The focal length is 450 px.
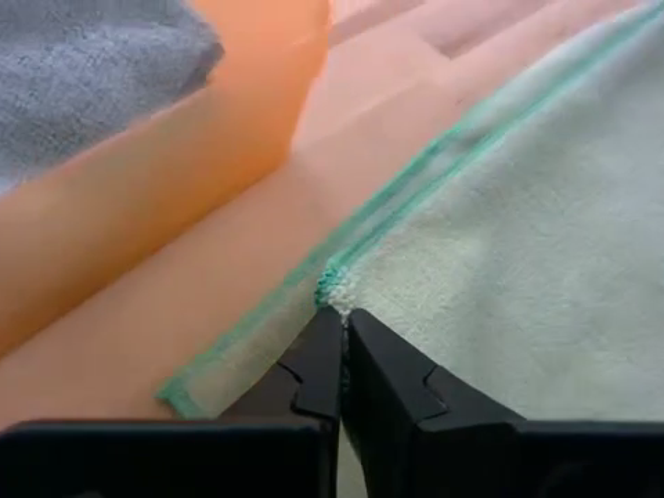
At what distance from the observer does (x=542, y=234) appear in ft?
0.61

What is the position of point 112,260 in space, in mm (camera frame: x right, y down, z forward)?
(-74, 4, 147)

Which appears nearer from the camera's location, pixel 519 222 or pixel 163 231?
pixel 163 231

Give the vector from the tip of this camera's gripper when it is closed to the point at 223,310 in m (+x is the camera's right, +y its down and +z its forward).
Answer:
(-0.043, 0.002, 0.046)

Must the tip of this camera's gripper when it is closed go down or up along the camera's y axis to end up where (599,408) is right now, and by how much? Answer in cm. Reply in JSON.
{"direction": "down", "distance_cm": 3.5}

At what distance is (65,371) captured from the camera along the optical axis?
0.14 m

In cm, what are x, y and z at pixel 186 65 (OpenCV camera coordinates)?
(-5.3, -6.6, 15.9)

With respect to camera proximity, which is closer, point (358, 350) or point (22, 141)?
point (358, 350)

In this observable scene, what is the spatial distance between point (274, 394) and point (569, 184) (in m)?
0.18

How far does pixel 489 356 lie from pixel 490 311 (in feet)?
0.06

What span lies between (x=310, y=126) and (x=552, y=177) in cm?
10.9

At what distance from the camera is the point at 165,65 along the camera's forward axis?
0.15 metres

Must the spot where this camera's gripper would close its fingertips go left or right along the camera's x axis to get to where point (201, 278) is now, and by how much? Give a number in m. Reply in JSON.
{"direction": "left", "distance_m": 0.052}

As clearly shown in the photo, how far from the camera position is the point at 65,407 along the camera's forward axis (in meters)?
0.13

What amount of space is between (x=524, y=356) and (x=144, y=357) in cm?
13.1

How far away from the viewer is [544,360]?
0.533ft

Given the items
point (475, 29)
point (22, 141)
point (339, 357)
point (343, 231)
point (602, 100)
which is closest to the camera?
point (339, 357)

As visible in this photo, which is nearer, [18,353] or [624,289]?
[18,353]

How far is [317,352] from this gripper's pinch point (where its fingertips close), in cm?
3.2

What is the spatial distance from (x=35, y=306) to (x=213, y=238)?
6.3 cm

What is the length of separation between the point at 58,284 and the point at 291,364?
0.10 metres

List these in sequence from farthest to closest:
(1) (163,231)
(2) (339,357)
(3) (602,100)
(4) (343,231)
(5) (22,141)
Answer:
(3) (602,100) → (4) (343,231) → (1) (163,231) → (5) (22,141) → (2) (339,357)

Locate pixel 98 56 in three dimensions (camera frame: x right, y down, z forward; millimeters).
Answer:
(-78, -65, 146)

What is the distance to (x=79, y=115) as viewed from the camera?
0.455 feet

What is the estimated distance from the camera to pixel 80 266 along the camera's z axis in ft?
0.45

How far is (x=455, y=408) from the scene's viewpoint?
6.1 cm

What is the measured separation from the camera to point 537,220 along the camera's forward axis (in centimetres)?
18.9
